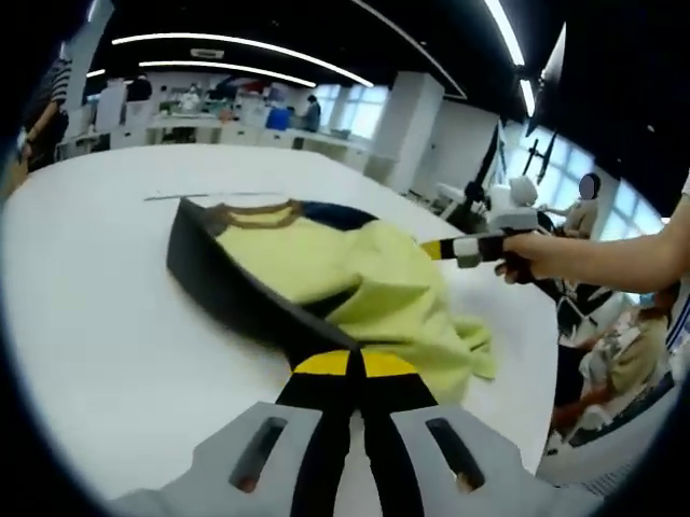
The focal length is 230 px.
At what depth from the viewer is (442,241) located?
0.921ft

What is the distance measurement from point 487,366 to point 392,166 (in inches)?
159.75

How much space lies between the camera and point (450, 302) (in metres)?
0.286

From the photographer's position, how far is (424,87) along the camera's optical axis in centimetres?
312.5

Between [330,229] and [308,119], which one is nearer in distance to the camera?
[330,229]

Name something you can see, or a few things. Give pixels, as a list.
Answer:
- garment [323, 264]

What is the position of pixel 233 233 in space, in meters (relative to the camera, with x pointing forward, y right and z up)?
(0.262, -0.154, 0.029)

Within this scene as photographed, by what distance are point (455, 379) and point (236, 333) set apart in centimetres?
16.6

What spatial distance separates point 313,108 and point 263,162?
160.26 inches

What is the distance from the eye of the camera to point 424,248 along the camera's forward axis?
291 millimetres

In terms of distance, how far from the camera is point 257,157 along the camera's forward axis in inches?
26.26

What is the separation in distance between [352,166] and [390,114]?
176.3 centimetres

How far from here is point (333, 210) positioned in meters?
0.379

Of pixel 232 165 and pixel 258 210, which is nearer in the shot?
pixel 258 210

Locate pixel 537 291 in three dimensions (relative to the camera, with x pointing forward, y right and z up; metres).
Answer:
(0.452, 0.480, -0.093)

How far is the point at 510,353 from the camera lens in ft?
0.730

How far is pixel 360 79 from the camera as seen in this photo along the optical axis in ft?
13.264

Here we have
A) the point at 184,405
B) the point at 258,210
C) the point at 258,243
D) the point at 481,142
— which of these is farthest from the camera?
the point at 481,142
